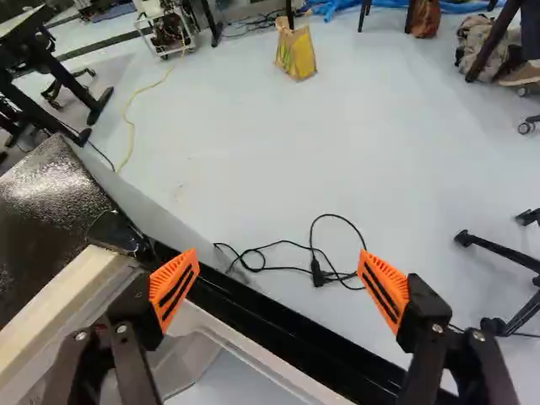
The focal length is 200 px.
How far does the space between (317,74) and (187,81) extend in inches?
51.52

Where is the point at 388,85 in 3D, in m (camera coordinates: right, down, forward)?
(0.854, -0.977, 1.535)

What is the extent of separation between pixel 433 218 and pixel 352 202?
1.319 feet

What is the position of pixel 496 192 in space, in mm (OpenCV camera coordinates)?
(1147, -102, 1024)

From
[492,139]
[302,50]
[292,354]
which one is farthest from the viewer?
[302,50]

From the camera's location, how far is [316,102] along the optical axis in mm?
1570

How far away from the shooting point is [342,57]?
180.7 centimetres

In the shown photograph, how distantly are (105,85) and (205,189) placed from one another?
2233 mm

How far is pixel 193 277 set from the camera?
0.172 metres

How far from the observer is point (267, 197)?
1228 millimetres

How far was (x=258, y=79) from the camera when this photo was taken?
1.849m

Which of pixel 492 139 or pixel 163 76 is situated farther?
pixel 163 76

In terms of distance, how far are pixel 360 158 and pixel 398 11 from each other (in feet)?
7.178

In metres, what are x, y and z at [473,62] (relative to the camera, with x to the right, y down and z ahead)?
(1.343, -1.025, 1.316)

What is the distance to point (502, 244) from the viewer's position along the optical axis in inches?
36.02

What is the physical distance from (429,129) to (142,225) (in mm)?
1635

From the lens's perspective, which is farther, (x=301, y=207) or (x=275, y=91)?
(x=275, y=91)

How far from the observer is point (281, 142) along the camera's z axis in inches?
55.94

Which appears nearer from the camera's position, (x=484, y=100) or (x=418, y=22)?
(x=484, y=100)

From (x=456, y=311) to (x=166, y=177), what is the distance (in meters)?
1.796

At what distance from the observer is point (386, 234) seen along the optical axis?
1.021 meters

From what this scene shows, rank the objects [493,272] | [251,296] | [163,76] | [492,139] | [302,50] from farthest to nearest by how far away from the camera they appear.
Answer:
[163,76], [302,50], [492,139], [493,272], [251,296]

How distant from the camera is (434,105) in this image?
54.21 inches
